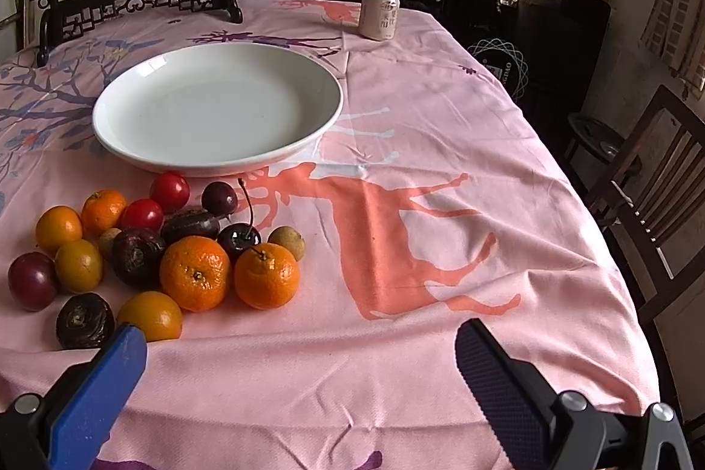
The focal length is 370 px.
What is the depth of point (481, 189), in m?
0.319
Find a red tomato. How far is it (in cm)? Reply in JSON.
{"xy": [144, 212], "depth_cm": 24.9}
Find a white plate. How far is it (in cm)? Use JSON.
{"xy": [208, 110], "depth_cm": 37.3}
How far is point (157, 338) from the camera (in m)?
0.185
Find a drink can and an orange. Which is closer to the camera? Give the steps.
Drink can: at (379, 4), depth ≈ 53.4 cm
Orange: at (194, 266), depth ≈ 20.7 cm
Depths: 20.7 < 53.4
Closer to the camera: orange
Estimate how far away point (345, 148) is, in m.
0.351
